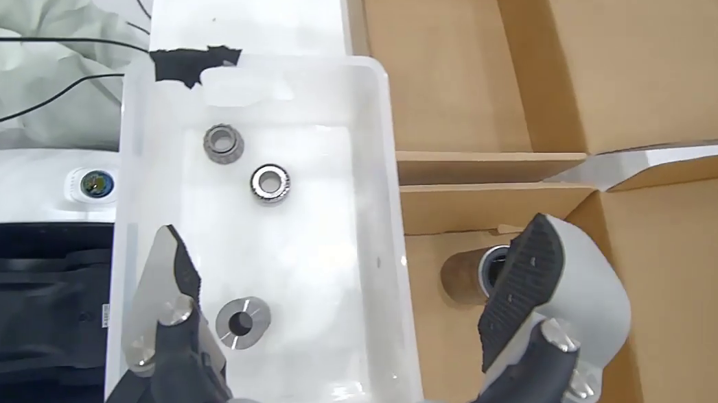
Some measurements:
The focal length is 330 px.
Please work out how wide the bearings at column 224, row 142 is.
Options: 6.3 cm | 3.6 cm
3.6 cm
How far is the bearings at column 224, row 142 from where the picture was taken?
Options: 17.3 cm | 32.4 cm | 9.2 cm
32.4 cm
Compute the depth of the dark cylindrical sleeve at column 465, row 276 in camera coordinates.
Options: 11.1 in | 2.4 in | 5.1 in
11.1 in
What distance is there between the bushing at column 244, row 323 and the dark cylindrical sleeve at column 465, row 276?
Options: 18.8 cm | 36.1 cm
18.8 cm
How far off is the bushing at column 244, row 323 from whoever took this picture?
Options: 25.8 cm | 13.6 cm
25.8 cm
